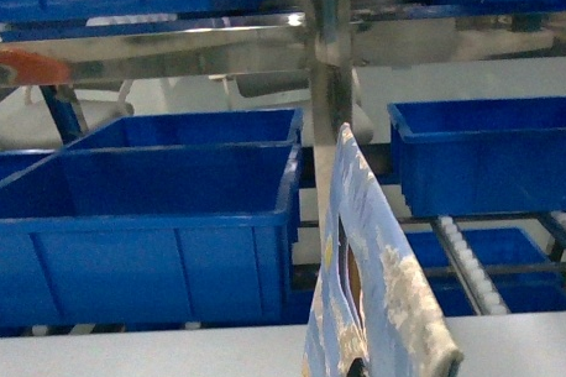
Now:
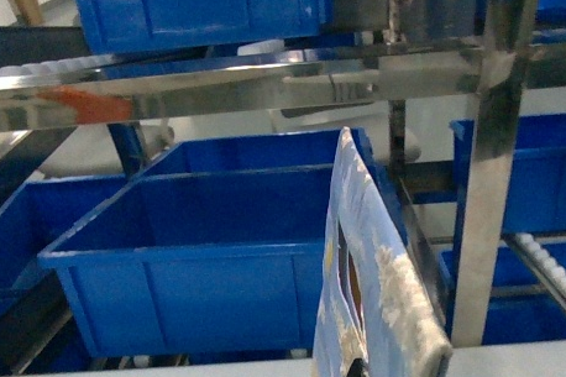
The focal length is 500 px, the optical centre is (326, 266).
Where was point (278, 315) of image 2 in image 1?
[165, 288]
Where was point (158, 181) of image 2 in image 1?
[80, 154]
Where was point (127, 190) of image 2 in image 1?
[44, 163]
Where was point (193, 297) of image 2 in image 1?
[81, 268]
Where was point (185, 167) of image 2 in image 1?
[124, 142]
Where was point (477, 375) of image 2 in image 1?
hidden
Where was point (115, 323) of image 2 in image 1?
[9, 292]
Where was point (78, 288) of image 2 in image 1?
out of view
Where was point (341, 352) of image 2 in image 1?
moved
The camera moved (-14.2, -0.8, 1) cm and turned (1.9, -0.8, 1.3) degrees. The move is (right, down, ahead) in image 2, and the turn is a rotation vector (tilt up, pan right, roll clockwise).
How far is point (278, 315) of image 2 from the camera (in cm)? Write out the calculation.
Same point in image 1: (165, 288)
Lens distortion: small
With the camera's turn undone = (165, 288) rotated by (-1.9, 0.8, -1.3) degrees = (173, 308)
Parallax in x = 173 - 278 = -105 px
Pixels from centre = 173 - 326 = -153 px
Depth = (focal length × move right - pixels from centre × move ahead) / parallax = (500 × (-14.2) - (-153) × 1) / (-105) = (-7100 - (-153)) / (-105) = -6947 / (-105) = 66.2 cm
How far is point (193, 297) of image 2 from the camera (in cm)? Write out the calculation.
Same point in image 1: (81, 268)
Lens distortion: small
With the camera's turn undone = (81, 268) rotated by (-1.9, 0.8, -1.3) degrees = (90, 290)
Parallax in x = 90 - 193 = -103 px
Pixels from centre = 90 - 326 = -236 px
Depth = (focal length × move right - pixels from centre × move ahead) / parallax = (500 × (-14.2) - (-236) × 1) / (-103) = (-7100 - (-236)) / (-103) = -6864 / (-103) = 66.6 cm
